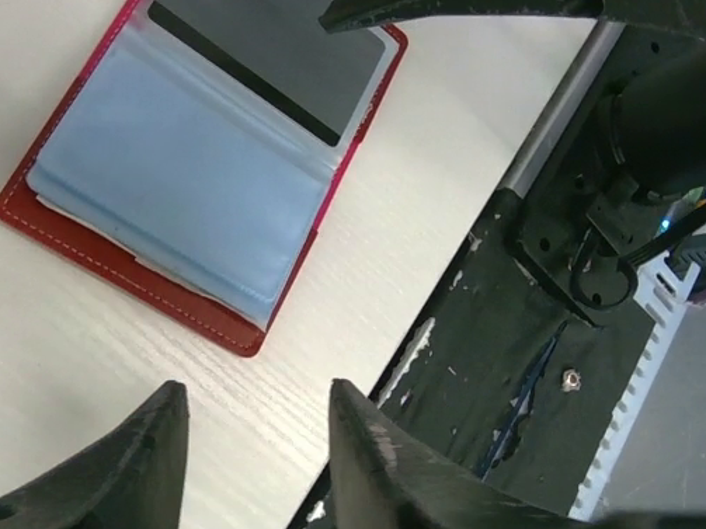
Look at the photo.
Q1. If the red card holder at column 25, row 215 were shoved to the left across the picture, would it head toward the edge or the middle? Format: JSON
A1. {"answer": "the edge"}

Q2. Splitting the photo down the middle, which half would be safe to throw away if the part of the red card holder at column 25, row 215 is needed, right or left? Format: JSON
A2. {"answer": "right"}

